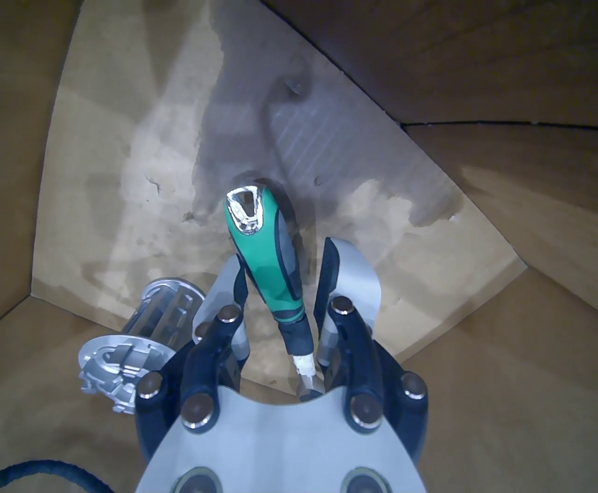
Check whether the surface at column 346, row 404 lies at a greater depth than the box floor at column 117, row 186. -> no
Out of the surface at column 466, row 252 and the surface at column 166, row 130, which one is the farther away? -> the surface at column 466, row 252
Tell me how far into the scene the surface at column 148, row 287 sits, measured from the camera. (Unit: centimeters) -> 14.6 cm
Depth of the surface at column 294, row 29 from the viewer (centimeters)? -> 8.9 cm
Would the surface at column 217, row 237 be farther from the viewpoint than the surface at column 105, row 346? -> yes
